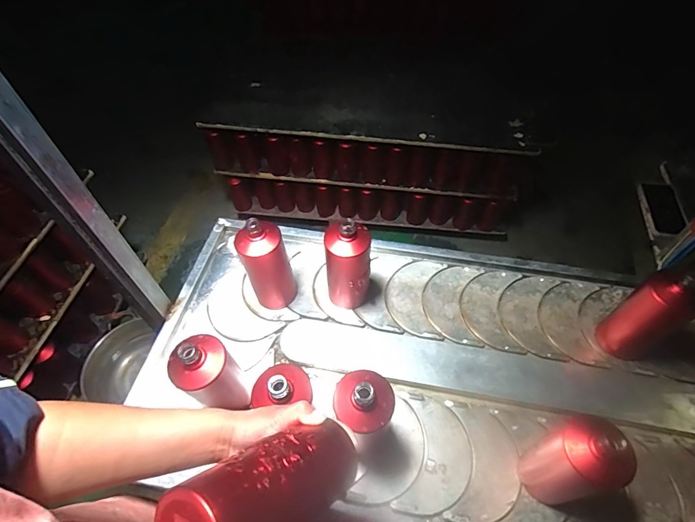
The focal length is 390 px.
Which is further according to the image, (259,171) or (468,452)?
(259,171)

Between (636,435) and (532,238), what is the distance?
116.3 cm

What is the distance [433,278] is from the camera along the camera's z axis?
32.43 inches

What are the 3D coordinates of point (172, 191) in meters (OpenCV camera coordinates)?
(-0.754, -0.299, 1.688)

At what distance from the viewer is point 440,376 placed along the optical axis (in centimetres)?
68.5

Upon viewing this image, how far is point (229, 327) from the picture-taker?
0.763 metres

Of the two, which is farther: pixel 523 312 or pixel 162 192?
pixel 162 192

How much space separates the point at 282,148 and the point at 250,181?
0.281 meters

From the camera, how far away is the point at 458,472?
0.612 metres

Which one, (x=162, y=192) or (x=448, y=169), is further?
(x=162, y=192)

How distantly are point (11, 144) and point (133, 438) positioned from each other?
35.5 centimetres

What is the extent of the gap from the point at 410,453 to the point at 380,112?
3.796ft

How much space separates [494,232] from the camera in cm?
167.0

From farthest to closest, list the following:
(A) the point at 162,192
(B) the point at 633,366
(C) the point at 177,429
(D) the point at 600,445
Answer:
(A) the point at 162,192
(B) the point at 633,366
(D) the point at 600,445
(C) the point at 177,429

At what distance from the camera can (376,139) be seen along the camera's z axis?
51.46 inches

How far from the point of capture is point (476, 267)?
829mm

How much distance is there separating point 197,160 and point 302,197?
43.6 cm

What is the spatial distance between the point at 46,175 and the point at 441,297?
0.671 metres

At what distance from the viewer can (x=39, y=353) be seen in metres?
1.129

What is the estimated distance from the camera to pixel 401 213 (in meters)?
1.653

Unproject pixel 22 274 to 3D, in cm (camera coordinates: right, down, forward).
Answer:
(-93.5, 4.0, 112.7)

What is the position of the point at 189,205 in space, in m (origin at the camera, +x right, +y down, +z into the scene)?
(-0.697, -0.247, 1.730)

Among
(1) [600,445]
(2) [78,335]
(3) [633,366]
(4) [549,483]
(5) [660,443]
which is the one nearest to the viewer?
(1) [600,445]
